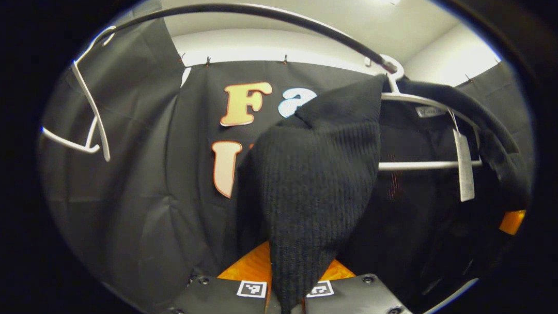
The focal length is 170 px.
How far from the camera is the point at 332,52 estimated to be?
3.940 feet

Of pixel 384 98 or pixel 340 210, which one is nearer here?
pixel 340 210

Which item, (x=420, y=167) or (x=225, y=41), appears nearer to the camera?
(x=420, y=167)

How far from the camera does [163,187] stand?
683 millimetres

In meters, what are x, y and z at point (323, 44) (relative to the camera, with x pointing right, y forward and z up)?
(0.421, 1.245, 1.285)

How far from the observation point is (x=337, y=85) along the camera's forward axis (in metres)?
0.850

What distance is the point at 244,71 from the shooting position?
2.939 ft

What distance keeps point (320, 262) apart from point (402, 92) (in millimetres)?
231

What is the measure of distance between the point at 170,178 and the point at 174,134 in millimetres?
262

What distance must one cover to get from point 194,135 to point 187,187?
12.15 inches

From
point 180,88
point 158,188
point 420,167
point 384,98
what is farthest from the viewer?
point 180,88

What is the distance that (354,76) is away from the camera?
0.887 m

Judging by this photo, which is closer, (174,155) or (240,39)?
(174,155)

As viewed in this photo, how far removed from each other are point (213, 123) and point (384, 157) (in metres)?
0.826

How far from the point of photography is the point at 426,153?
132 millimetres

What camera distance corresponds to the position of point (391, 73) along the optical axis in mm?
175

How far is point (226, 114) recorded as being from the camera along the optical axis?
817mm

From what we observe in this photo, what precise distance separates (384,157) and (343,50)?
168.8 cm

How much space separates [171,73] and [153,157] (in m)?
0.548

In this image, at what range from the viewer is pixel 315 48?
120.1 cm

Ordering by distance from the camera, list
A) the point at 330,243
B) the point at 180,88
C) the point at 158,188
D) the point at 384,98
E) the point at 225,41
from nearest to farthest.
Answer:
the point at 330,243, the point at 384,98, the point at 158,188, the point at 180,88, the point at 225,41

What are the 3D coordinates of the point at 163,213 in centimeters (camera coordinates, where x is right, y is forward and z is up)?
(-59.0, 63.7, -31.8)

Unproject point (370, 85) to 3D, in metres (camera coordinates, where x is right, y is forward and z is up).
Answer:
(0.101, 0.149, 0.093)
